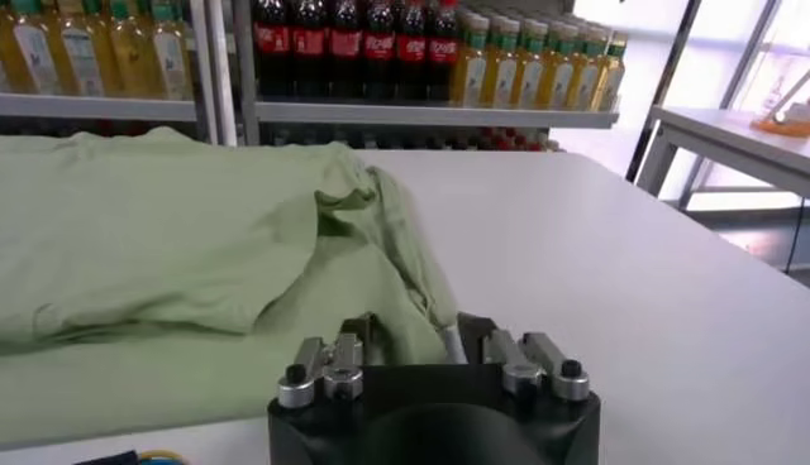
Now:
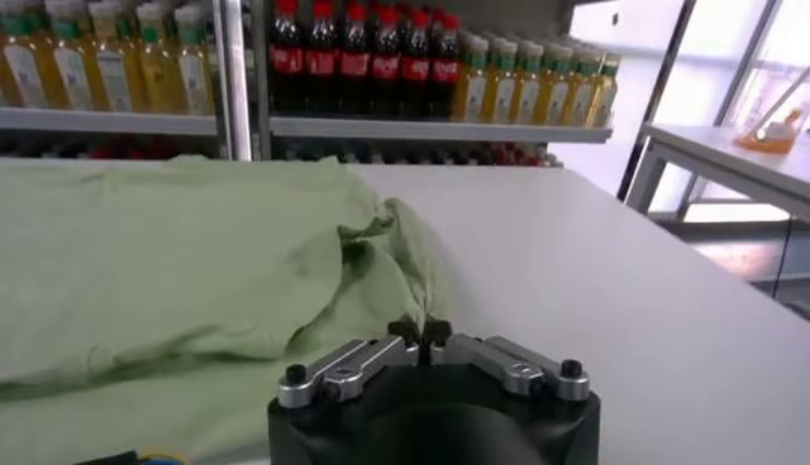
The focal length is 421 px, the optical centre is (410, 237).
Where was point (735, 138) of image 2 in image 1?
[753, 120]
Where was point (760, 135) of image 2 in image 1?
[779, 118]
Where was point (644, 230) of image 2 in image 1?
[672, 221]
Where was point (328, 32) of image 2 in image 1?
[316, 8]
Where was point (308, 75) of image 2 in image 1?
[295, 55]
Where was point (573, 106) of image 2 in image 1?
[578, 89]
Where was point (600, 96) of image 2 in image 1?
[606, 78]
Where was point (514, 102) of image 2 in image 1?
[516, 85]
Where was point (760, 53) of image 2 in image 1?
[766, 36]
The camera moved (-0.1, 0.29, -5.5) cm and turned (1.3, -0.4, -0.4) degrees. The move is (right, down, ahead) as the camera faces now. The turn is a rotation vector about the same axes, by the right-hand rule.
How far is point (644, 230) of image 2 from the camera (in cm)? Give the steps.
In image 1: (672, 221)
Lens distortion: small
Without the rotation = (672, 221) rotated by (-1.3, 0.4, 0.4) degrees = (676, 232)
Parallax in x = 676 - 644 = 32 px
Pixels from centre = 676 - 410 = 266 px
Depth = (focal length * move right - pixels from centre * move ahead) / parallax = (421 * (-0.1) - 266 * (-5.5)) / 32 = (-42.1 - (-1463)) / 32 = 1420.9 / 32 = 44.4 cm
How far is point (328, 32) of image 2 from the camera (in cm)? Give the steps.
In image 1: (316, 8)
Lens distortion: small
Without the rotation = (316, 8) rotated by (-1.3, 0.4, 0.4) degrees = (322, 20)
Parallax in y = 20 - 32 = -12 px
Pixels from centre = 20 - 237 = -217 px
Depth = (focal length * move down - pixels from centre * move ahead) / parallax = (421 * 0.29 - (-217) * (-5.5)) / (-12) = (122.09 - 1193.5) / (-12) = -1071.41 / (-12) = 89.3 cm
